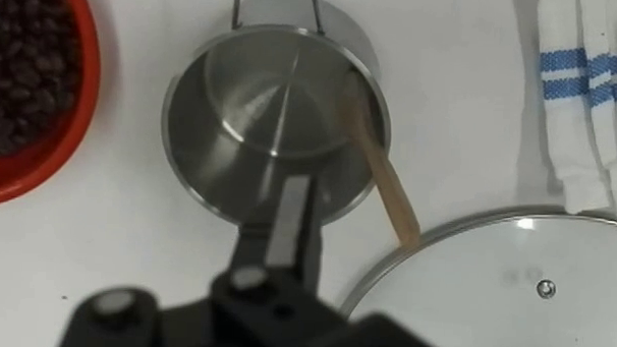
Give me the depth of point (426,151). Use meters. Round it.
Somewhere near 0.38 m.
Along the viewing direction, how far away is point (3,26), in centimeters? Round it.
It's 37 cm away.
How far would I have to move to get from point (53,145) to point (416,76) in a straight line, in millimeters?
Roughly 173 mm.
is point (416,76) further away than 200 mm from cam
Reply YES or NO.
YES
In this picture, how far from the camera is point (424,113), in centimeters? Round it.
It's roughly 37 cm from the lens.
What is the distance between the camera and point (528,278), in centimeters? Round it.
Estimated at 41 cm.
